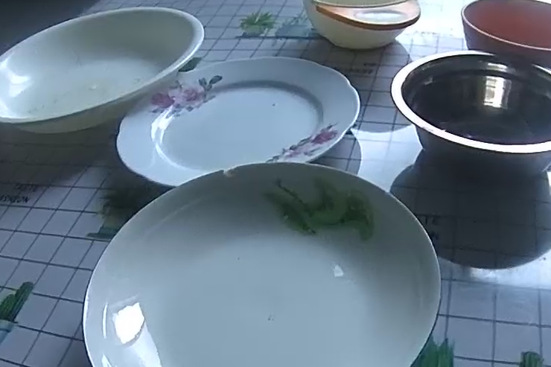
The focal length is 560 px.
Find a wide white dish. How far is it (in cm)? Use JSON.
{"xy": [86, 66], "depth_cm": 51.1}
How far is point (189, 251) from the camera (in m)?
0.309
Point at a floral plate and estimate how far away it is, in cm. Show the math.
Pixel: (239, 118)
Opposite edges: (116, 138), (358, 93)
Apparent size = √((358 - 116)² + (138 - 93)²) = 246 px
Real size ≈ 18.1 cm
Depth = focal length × real size / apparent size = 560 × 18.1 / 246 = 41.2 cm
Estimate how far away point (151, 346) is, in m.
0.268
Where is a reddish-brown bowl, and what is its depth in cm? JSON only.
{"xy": [529, 33], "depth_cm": 45.1}
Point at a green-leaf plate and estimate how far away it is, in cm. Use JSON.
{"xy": [261, 297], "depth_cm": 29.3}
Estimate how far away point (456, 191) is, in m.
0.349
